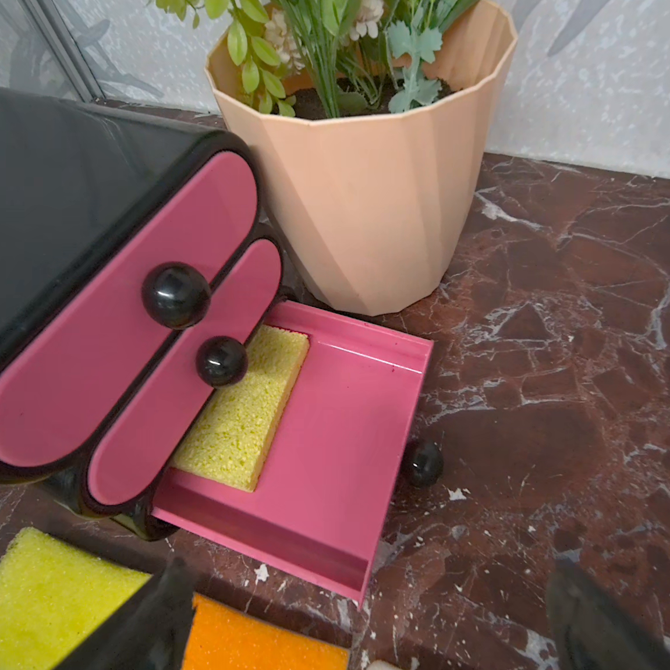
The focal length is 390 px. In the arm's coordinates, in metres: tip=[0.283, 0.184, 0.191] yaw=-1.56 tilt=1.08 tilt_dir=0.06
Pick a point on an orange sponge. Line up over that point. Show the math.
Orange sponge: pixel (254, 659)
Where the gripper would land: (396, 622)
Error right in the image: about -0.080 m
Error up in the image: about -0.018 m
Image right, in the arm's axes = (cos(yaw), sin(yaw)) = (cos(-1.56), sin(-1.56)) = (0.011, -1.000)
Image up, in the arm's axes = (-sin(yaw), cos(yaw)) = (1.000, 0.011)
Move = error right * image right + error up * image up = -0.080 * (0.011, -1.000) + (-0.018) * (1.000, 0.011) = (-0.019, 0.080) m
New position = tip + move = (0.283, 0.184) + (-0.019, 0.080) = (0.264, 0.264) m
Length of the move = sqrt((-0.019)^2 + 0.080^2) = 0.082 m
Already lined up (within 0.02 m)? 0.082 >= 0.02, so no
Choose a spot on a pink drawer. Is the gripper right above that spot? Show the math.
Pink drawer: pixel (335, 472)
Where the gripper would land: (396, 622)
Error right in the image: about -0.040 m
Error up in the image: about 0.084 m
Image right, in the arm's axes = (cos(yaw), sin(yaw)) = (cos(-1.56), sin(-1.56)) = (0.011, -1.000)
Image up, in the arm's axes = (-sin(yaw), cos(yaw)) = (1.000, 0.011)
Move = error right * image right + error up * image up = -0.040 * (0.011, -1.000) + 0.084 * (1.000, 0.011) = (0.084, 0.041) m
New position = tip + move = (0.283, 0.184) + (0.084, 0.041) = (0.367, 0.225) m
Length of the move = sqrt(0.084^2 + 0.041^2) = 0.093 m
Lined up (within 0.02 m)? 0.093 >= 0.02, so no
